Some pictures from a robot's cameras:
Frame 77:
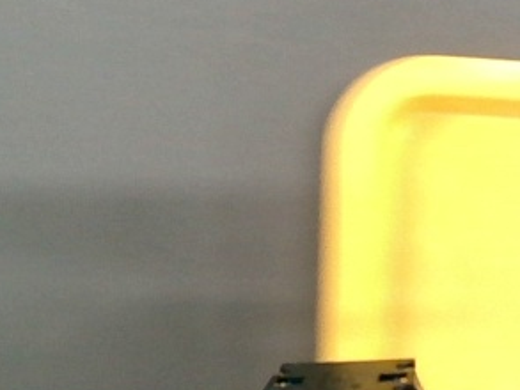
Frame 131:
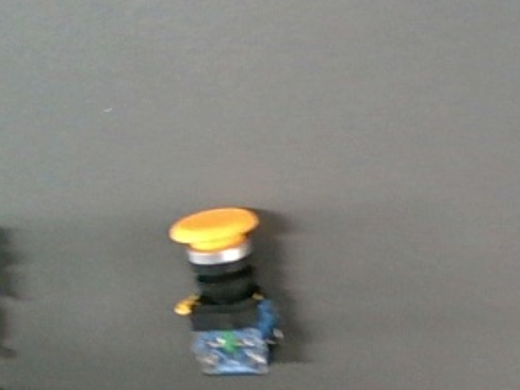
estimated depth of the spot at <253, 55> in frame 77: 30 cm
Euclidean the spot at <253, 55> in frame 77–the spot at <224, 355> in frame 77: 14 cm
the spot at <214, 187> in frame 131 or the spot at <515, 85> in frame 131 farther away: the spot at <214, 187> in frame 131
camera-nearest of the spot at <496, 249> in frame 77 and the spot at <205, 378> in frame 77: the spot at <496, 249> in frame 77
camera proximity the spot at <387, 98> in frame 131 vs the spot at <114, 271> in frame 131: the spot at <387, 98> in frame 131
